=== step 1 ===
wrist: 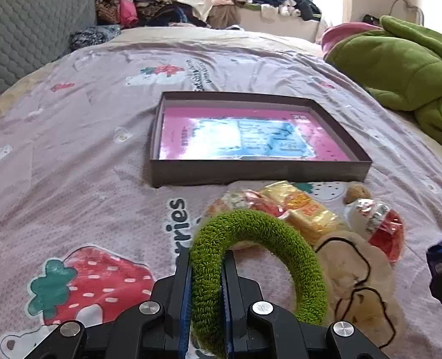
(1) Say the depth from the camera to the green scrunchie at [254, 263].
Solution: 21.4 centimeters
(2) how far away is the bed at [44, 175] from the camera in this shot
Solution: 27.4 centimeters
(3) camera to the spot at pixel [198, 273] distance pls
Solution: 9.7 centimeters
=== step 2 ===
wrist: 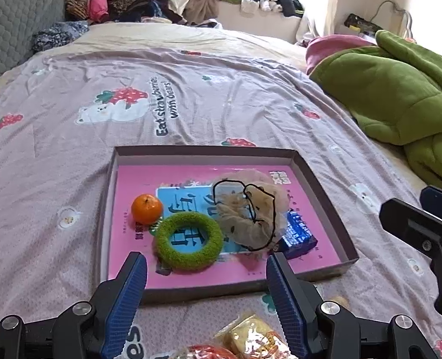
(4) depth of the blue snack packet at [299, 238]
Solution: 29.2 centimeters
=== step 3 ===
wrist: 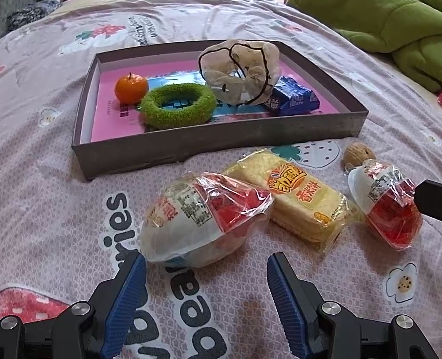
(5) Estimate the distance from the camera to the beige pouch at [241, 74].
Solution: 27.5 centimeters
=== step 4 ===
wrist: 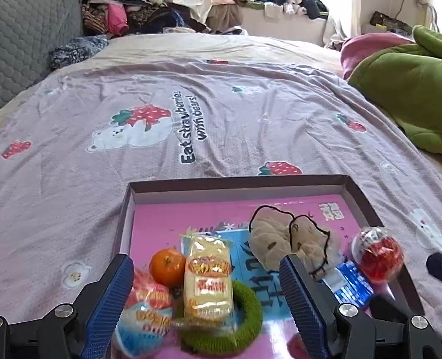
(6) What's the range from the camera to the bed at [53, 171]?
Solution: 34.5 centimeters
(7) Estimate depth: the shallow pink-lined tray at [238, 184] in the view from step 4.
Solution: 32.7 centimeters
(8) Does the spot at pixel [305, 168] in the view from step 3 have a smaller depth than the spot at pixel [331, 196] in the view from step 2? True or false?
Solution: true
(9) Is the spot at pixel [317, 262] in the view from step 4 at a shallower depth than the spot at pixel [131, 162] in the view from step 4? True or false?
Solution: true
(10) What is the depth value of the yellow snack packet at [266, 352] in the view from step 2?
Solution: 18.4 centimeters
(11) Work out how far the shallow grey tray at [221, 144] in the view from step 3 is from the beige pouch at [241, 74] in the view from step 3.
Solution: 10.5 centimeters
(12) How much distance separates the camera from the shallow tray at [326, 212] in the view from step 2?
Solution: 35.2 centimeters
